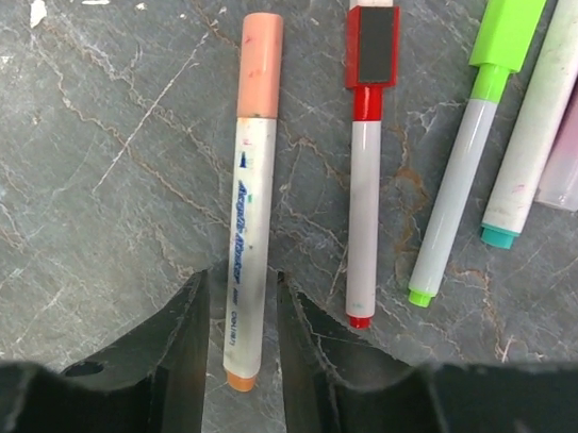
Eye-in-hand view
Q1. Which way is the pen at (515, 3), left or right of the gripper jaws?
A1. right

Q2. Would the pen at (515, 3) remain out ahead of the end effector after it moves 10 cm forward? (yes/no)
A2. no

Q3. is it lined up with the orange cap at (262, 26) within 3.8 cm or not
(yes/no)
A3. no

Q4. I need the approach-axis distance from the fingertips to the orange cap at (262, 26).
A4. 1.9 in

